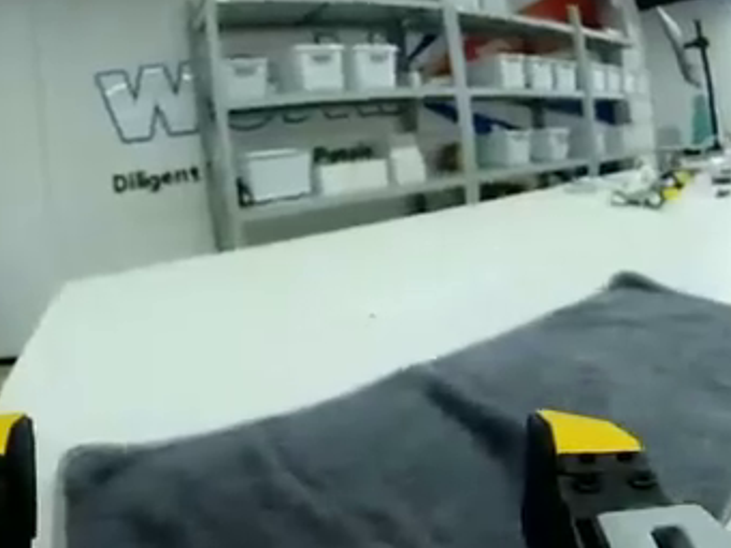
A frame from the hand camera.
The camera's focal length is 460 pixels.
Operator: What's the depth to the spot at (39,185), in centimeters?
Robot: That's 196.2 cm.
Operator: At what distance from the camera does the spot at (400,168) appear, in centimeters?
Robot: The depth is 287.8 cm.
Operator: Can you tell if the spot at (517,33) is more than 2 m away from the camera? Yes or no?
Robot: yes
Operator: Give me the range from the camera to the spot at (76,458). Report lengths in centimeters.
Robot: I'd estimate 29.7 cm.
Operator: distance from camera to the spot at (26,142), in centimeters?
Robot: About 187.0 cm from the camera.
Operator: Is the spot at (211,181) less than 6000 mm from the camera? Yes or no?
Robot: yes
